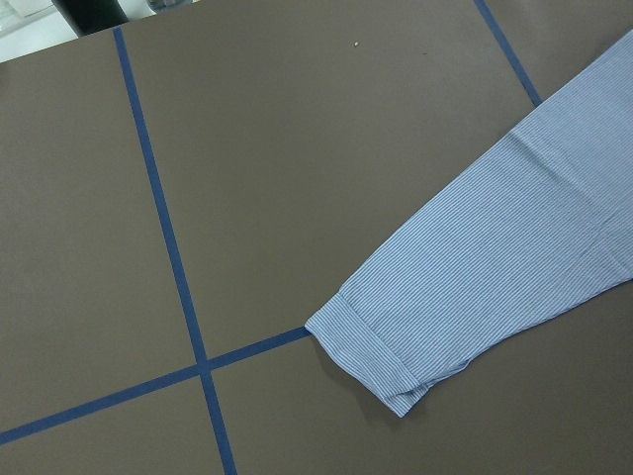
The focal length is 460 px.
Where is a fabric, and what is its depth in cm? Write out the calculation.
Position in the image: (526, 237)
Opposite edges: (463, 172), (577, 305)
Apparent size = sqrt((577 - 463)**2 + (305 - 172)**2) = 175 px
Physical size ~ 16.1 cm
Distance = focal length * physical size / apparent size = 460 * 16.1 / 175 = 42.3 cm
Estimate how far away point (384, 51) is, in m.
0.504
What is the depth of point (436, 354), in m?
0.405
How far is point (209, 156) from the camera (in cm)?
47.4
